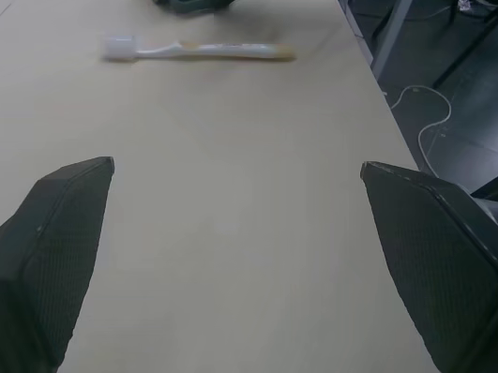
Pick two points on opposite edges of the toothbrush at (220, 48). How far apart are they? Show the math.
Physical span ≈ 18.0 cm
Edge pixels: (105, 48), (291, 48)
Span in pixels = 291 - 105 = 186 px
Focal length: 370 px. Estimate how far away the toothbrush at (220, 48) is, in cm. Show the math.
Distance = focal length * physical span / span in pixels = 370 * 18.0 / 186 = 35.8 cm
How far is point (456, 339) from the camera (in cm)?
6.5
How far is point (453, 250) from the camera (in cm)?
6.6
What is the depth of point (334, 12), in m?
0.42
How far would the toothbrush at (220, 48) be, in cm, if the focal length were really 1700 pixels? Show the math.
Distance = focal length * physical span / span in pixels = 1700 * 18.0 / 186 = 164.5 cm
